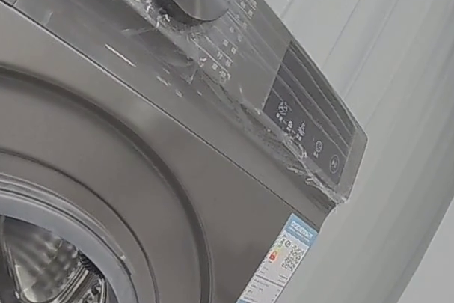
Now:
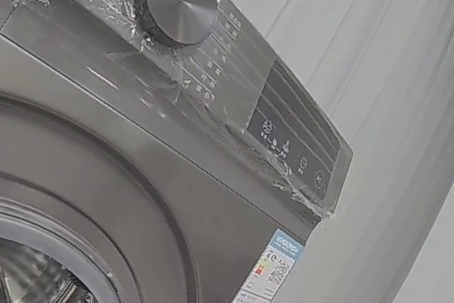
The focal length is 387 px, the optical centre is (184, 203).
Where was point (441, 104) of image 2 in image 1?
[452, 96]
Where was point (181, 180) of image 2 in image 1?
[196, 161]
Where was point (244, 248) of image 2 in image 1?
[258, 233]
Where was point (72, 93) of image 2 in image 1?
[87, 70]
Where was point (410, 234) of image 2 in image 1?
[420, 227]
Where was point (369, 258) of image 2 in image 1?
[378, 250]
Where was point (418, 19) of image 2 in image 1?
[429, 9]
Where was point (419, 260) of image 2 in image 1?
[429, 253]
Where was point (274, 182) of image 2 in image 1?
[289, 165]
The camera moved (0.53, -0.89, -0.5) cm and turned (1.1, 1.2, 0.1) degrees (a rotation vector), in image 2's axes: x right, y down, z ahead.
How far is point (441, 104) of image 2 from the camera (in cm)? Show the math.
Same point in image 1: (452, 96)
Lens distortion: too large to triangulate
Estimated depth ~ 173.5 cm
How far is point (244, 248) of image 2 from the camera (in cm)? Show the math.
Same point in image 1: (258, 233)
Lens distortion: small
With the camera's turn undone = (258, 233) rotated by (-1.1, -1.2, -0.1) degrees = (250, 240)
Shift in y = 240 - 248 = -8 px, too small to triangulate
Estimated depth ~ 37.6 cm
